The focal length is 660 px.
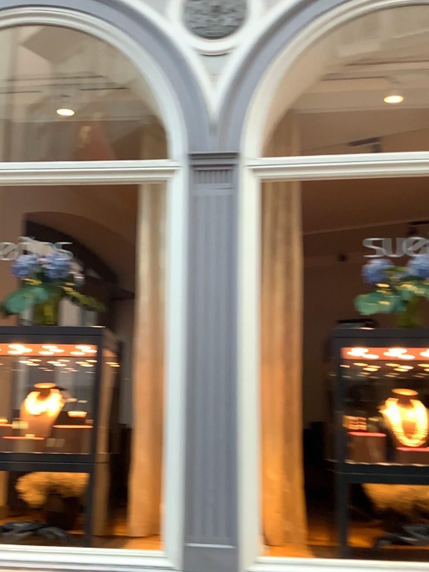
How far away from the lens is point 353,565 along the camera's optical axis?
9.75 feet

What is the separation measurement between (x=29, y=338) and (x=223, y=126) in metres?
1.61

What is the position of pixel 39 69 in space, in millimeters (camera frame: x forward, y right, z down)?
(4136, -1096, -1349)

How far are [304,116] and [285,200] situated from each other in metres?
1.35

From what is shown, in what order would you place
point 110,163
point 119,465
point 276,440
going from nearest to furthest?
point 276,440 → point 110,163 → point 119,465

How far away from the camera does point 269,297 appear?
11.1ft

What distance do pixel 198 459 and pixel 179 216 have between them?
1237 mm

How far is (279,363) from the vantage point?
10.8 feet

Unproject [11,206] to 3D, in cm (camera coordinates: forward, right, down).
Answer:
(461, -143, -56)

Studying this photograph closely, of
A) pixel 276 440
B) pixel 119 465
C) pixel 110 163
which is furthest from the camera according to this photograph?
pixel 119 465

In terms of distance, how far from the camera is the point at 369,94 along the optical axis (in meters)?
4.41

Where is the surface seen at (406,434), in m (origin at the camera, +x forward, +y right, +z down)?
(3.60, 1.04, 0.81)

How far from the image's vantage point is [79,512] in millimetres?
4173

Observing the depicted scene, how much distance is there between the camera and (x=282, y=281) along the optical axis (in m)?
3.37

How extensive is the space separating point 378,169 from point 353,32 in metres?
0.80

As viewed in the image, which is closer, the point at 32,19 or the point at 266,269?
the point at 266,269

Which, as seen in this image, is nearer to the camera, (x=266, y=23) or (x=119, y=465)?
(x=266, y=23)

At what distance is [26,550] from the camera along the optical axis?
313cm

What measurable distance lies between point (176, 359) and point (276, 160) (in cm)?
116

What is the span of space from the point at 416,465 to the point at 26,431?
219 centimetres

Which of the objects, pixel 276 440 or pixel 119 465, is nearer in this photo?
pixel 276 440

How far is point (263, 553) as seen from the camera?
10.3ft

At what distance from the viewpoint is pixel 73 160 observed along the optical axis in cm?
466
